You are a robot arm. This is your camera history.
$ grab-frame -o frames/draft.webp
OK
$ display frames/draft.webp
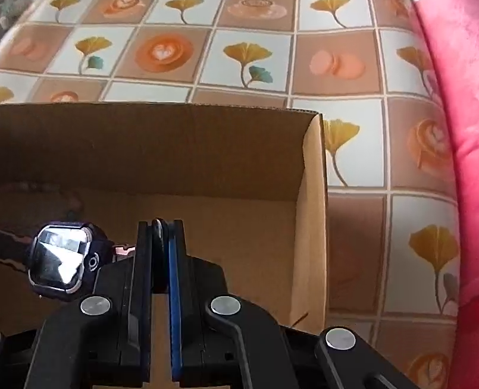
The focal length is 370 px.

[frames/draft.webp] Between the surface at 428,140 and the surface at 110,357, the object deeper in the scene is the surface at 428,140.
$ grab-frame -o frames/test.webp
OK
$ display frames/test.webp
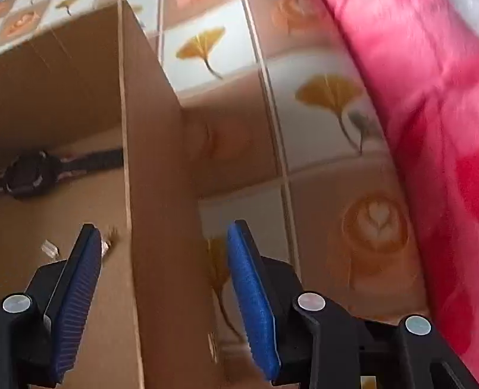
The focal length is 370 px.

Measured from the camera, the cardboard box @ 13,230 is 273 mm away.
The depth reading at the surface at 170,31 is 356 mm.
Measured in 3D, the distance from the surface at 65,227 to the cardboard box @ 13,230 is 58 mm.
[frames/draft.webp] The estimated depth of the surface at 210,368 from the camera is 72 mm.
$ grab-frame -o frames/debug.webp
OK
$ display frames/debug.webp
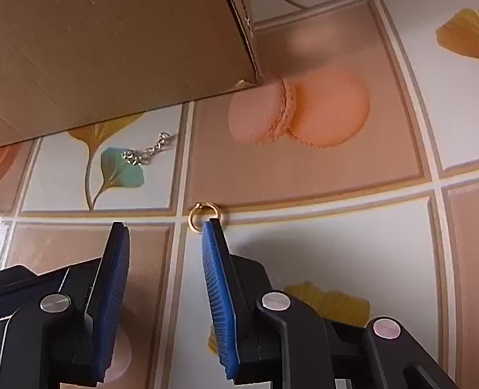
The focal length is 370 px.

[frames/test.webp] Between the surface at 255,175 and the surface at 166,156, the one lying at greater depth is the surface at 255,175.
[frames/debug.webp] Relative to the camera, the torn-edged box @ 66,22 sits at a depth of 115 mm.
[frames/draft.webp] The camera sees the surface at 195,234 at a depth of 252 mm.
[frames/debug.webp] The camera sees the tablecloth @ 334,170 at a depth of 132 mm.
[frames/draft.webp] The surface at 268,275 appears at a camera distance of 232 mm.
